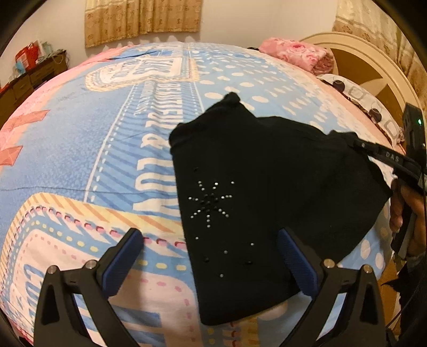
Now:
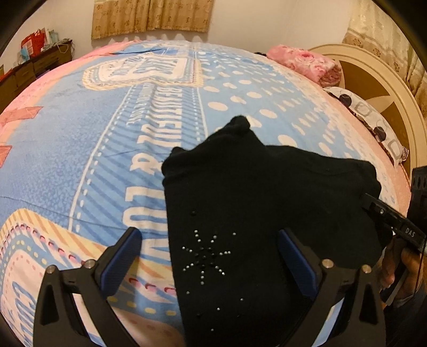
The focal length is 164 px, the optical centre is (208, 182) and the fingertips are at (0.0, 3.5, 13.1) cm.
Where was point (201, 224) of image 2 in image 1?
[205, 178]
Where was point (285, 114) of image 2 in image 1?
[277, 99]
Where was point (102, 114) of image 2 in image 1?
[110, 109]
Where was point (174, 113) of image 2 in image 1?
[175, 103]
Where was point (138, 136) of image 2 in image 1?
[145, 122]
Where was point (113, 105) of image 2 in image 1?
[118, 101]
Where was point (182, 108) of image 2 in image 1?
[182, 99]
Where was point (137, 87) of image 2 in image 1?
[139, 85]
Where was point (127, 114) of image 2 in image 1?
[133, 107]
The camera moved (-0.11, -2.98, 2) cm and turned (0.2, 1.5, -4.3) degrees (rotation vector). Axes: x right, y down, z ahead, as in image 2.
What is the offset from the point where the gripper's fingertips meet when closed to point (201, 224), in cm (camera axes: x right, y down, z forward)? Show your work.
Same point in image 1: (205, 178)
Lens distortion: small
Without the rotation = (205, 178) rotated by (-0.2, -1.5, 4.3) degrees = (201, 178)
Disparity in y = 178 - 224 = -46 px
Pixels from centre = 178 - 182 = -4 px
Depth = (focal length * move down - pixels from centre * move ahead) / disparity = (164 * (-2.98) - (-4) * 2) / (-46) = (-488.72 - (-8)) / (-46) = -480.72 / (-46) = 10.5 cm
Right of the camera = (x - centre x) * depth / focal length = (201 - 208) * 10.5 / 164 = -0.4 cm
Down from the camera = (y - centre y) * depth / focal length = (224 - 182) * 10.5 / 164 = 2.7 cm
From the fingertips = (right, down, depth) - fingertips = (-0.4, 2.7, 10.5) - (0.0, 3.5, 13.1) = (-0.4, -0.8, -2.6) cm
Would closing now pinch that exact spot? maybe
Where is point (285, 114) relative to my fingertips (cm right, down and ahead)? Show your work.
Same point in image 1: (277, 99)
Lens distortion: too large to triangulate
Estimated depth ≈ 26.5 cm
Right of the camera ≈ 14.6 cm
Down from the camera ≈ -12.9 cm
From the fingertips = (right, down, depth) - fingertips = (14.6, -12.9, 26.5) - (0.0, 3.5, 13.1) = (14.6, -16.4, 13.4) cm
Would closing now pinch that exact spot? no
